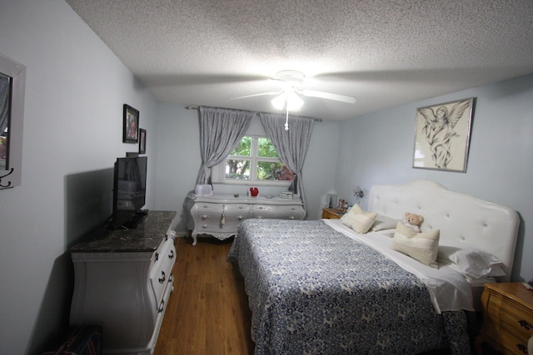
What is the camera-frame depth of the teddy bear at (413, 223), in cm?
283.4
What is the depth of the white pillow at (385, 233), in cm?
293.0
